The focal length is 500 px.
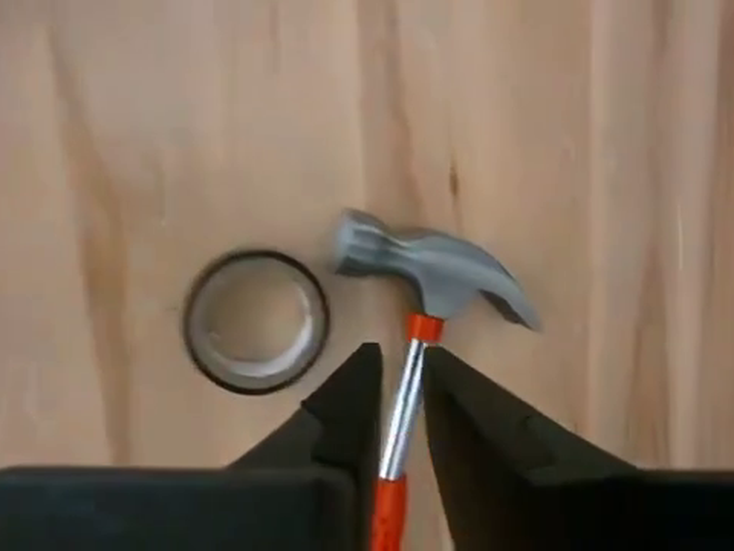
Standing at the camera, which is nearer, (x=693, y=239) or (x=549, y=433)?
(x=549, y=433)

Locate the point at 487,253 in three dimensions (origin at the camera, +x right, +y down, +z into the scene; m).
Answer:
(0.038, -0.007, 0.161)

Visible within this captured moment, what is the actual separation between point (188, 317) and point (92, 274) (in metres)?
0.029

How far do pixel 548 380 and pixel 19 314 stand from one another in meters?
0.175

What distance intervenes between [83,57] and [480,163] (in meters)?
0.122

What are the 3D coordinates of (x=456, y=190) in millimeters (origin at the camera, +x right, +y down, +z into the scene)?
(30, -28, 166)

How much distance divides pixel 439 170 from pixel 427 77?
0.097 feet

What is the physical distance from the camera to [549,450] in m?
0.062

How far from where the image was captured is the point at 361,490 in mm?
65

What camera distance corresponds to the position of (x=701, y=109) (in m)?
0.193

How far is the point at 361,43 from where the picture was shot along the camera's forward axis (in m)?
0.151

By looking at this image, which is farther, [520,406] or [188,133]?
[188,133]

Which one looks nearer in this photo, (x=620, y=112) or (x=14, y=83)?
(x=14, y=83)

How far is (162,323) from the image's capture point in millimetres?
144

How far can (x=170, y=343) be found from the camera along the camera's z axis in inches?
5.70

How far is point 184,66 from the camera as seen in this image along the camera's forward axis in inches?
5.38

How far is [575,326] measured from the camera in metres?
0.188
